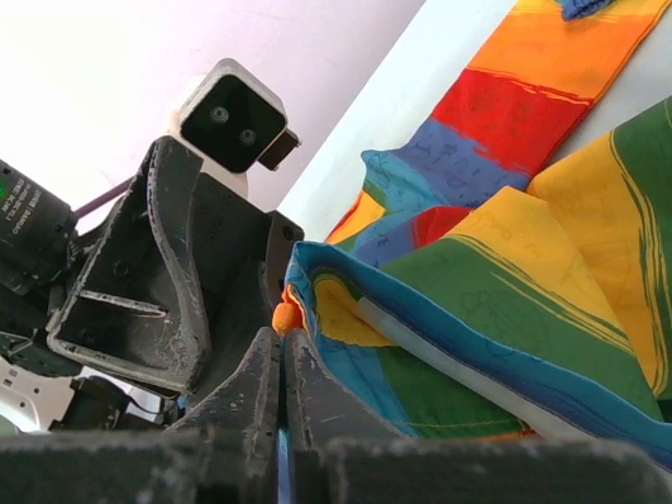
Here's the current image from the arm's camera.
Where along the depth axis is the spot at pixel (215, 104), counting from the camera? No need to be exact.
Answer:
About 10 in.
Work out whether the spot at pixel (652, 300) or the spot at pixel (309, 258) is the more distant one.
Answer:
That would be the spot at pixel (652, 300).
Not the pixel distance, the real one: how far is the spot at pixel (652, 300) from the spot at pixel (309, 258)? No need to be exact.
Answer:
Around 7 in, point to point.
what is distance of the spot at pixel (311, 389) to the camera
No need to be exact.
Answer:
It's about 4 in away.
How big is the depth gap between the spot at pixel (75, 383) and the spot at pixel (134, 342)? No need to be exact.
Answer:
About 15 in further away.
